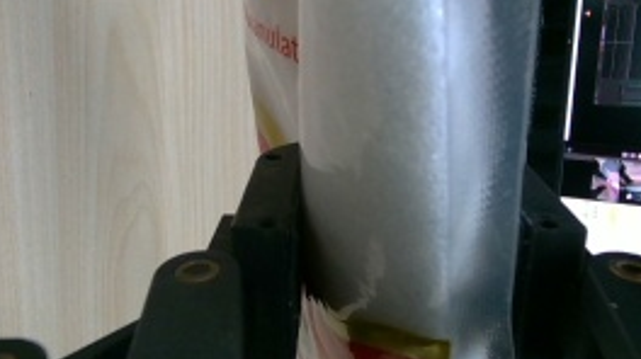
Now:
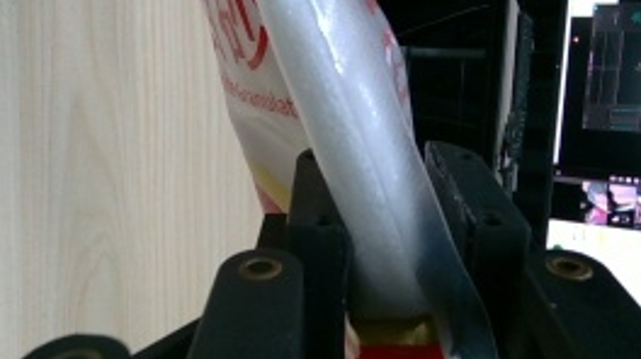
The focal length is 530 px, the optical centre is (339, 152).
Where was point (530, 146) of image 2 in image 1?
[540, 123]
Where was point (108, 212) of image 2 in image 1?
[146, 158]
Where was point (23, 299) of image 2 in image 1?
[60, 250]
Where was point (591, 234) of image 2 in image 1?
[603, 211]
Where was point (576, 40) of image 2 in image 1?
[588, 13]
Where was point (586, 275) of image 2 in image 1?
on the gripper
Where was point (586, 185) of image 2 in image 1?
[598, 162]
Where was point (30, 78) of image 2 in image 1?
out of view
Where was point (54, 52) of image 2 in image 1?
out of view
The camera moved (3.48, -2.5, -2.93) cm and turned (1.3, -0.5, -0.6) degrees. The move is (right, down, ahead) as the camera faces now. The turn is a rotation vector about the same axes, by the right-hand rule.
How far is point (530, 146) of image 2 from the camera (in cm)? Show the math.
In image 1: (540, 123)
Lens distortion: small
With the camera's turn undone = (540, 123) rotated by (-1.3, 0.5, 0.6) degrees = (545, 137)
Disparity in x = 545 - 530 = 15 px
Pixels from centre = 545 - 339 = 206 px
Depth = (focal length * move right - pixels from centre * move ahead) / disparity = (530 * 3.48 - 206 * (-2.93)) / 15 = (1844.4 - (-603.58)) / 15 = 2447.98 / 15 = 163.2 cm
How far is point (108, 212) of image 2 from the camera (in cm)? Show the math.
In image 1: (146, 158)
Lens distortion: small
With the camera's turn undone = (146, 158) rotated by (-1.3, 0.5, 0.6) degrees = (151, 168)
Disparity in y = 168 - 212 = -44 px
Pixels from centre = 168 - 152 = 16 px
Depth = (focal length * move down - pixels from centre * move ahead) / disparity = (530 * (-2.5) - 16 * (-2.93)) / (-44) = (-1325 - (-46.88)) / (-44) = -1278.12 / (-44) = 29.0 cm
